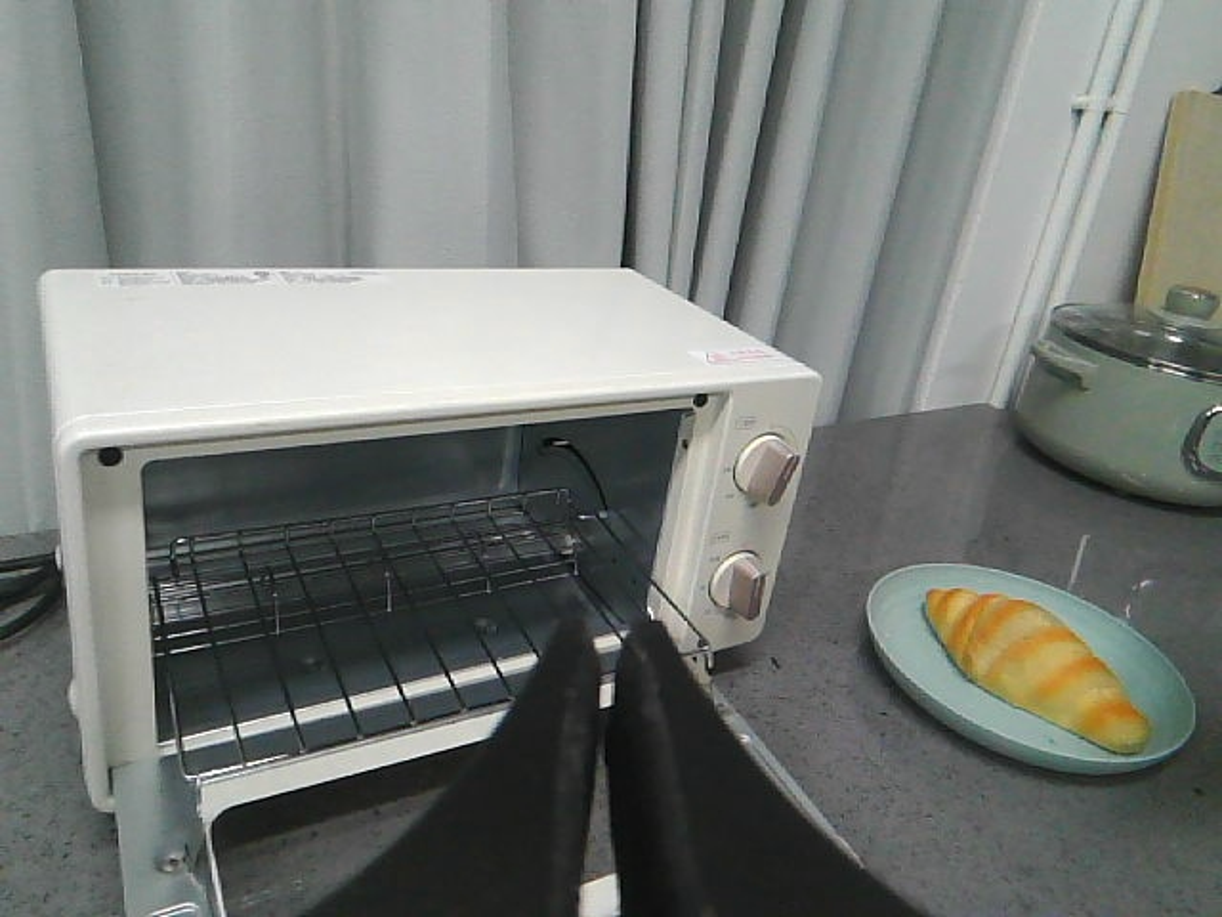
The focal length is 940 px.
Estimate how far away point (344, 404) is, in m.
0.381
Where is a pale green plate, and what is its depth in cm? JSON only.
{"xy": [913, 658], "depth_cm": 61.1}
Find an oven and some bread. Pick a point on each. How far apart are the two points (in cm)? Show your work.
Oven: at (346, 488), depth ≈ 59.8 cm
Bread: at (1003, 640), depth ≈ 59.0 cm
Offset across the image ≈ 42.2 cm
Depth offset = 59.8 − 59.0 = 0.8 cm
Straight-line distance = √(offset across the image² + depth offset²) = √(42.2² + 0.8²) = 42.2 cm
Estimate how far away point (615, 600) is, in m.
0.568
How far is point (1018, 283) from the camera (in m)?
1.075
